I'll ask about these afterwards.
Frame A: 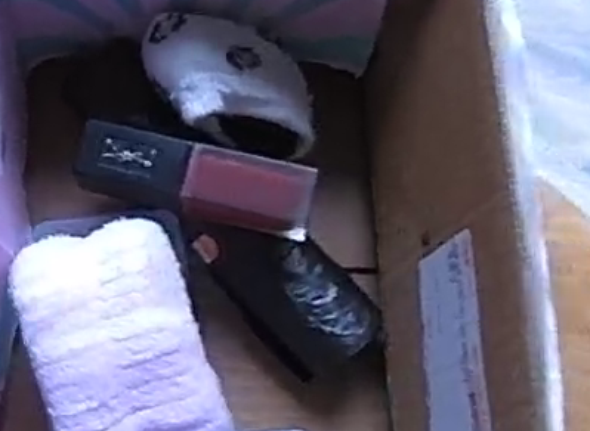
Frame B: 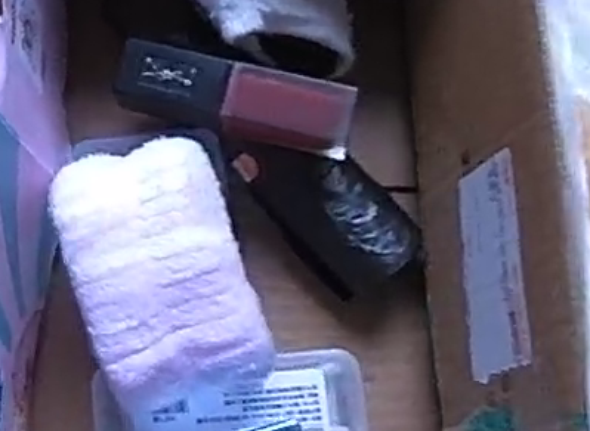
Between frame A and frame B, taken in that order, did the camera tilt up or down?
Down.
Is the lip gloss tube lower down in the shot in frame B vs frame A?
No.
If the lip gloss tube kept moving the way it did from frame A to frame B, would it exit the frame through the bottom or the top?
The top.
